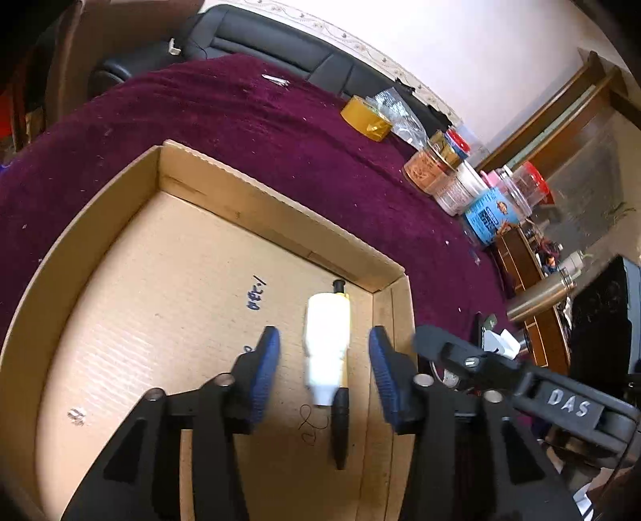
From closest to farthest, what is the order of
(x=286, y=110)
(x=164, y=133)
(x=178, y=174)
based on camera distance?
(x=178, y=174)
(x=164, y=133)
(x=286, y=110)

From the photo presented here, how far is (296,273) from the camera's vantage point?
16.5cm

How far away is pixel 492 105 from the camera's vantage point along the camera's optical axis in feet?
3.717

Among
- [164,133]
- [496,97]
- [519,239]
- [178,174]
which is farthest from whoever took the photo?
[496,97]

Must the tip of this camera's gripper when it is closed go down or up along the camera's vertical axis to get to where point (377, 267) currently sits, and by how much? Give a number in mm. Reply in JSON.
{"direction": "up", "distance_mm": 37}

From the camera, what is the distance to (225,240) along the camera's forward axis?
0.148m

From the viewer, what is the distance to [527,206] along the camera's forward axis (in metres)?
0.368

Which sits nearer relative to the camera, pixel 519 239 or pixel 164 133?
pixel 164 133

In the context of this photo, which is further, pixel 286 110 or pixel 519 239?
pixel 519 239

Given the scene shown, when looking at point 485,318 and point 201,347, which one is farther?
point 485,318

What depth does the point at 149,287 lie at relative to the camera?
107mm

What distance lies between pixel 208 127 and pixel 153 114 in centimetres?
6.3

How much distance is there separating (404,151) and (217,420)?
61.5 cm

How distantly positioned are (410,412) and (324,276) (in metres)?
0.122

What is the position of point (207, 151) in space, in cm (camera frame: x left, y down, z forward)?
(9.9, -10.3, 17.9)

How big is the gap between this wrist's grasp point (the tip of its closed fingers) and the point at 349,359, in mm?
38

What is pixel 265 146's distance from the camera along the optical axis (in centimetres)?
22.7

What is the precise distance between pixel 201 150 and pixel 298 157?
10.9cm

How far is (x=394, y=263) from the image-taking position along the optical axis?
17.8 cm

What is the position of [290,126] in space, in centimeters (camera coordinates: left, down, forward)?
(4.1, -18.6, 27.9)

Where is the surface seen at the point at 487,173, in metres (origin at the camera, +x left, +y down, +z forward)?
(-1.138, -0.666, 1.311)

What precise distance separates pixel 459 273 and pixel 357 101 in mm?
380

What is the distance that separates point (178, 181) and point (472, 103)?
189.2cm

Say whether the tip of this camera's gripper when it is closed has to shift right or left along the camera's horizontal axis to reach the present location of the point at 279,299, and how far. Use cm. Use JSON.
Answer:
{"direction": "left", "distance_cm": 2.6}

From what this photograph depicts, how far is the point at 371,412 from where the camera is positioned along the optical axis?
5.54 inches

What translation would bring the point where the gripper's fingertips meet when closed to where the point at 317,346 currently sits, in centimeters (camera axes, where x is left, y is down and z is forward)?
(0.2, 0.9, 0.5)

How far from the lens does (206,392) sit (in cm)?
7.6
